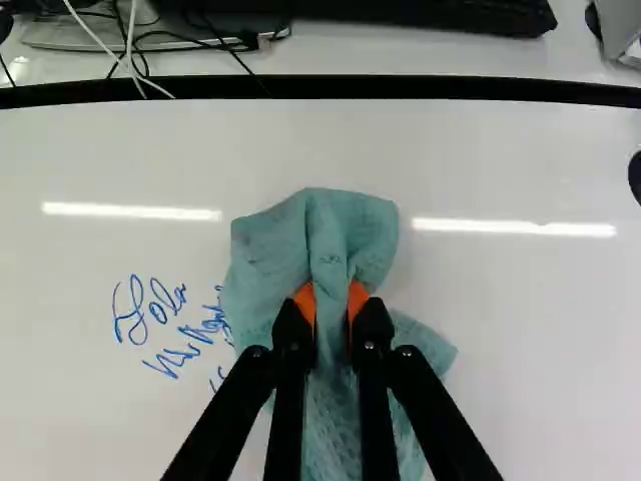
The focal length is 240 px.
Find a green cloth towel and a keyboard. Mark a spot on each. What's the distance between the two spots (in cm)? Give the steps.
Green cloth towel: pixel (331, 237), depth ≈ 17.2 cm
Keyboard: pixel (522, 19), depth ≈ 25.3 cm
Offset in the image plane ≈ 32.5 cm
Depth offset = 25.3 - 17.2 = 8.1 cm
Total distance = √(offset in the image plane² + depth offset²) = √(32.5² + 8.1²) = 33.5 cm
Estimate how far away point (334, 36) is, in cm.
27.2
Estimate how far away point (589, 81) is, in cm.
25.9
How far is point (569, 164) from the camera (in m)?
0.239
